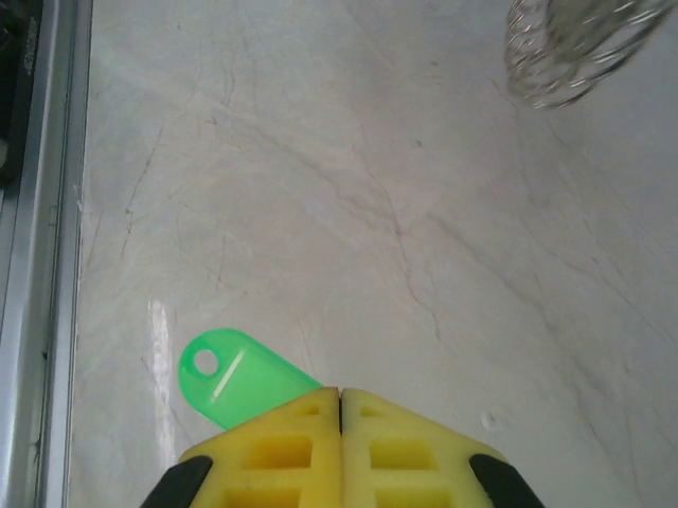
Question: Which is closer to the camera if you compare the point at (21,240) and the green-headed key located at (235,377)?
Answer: The green-headed key located at (235,377).

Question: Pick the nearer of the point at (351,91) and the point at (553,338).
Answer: The point at (553,338).

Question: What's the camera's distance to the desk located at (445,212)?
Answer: 20.0 cm.

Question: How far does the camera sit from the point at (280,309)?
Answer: 18.2 cm.

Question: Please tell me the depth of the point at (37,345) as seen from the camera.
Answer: 17.9 cm.

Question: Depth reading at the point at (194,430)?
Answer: 16.2 cm.

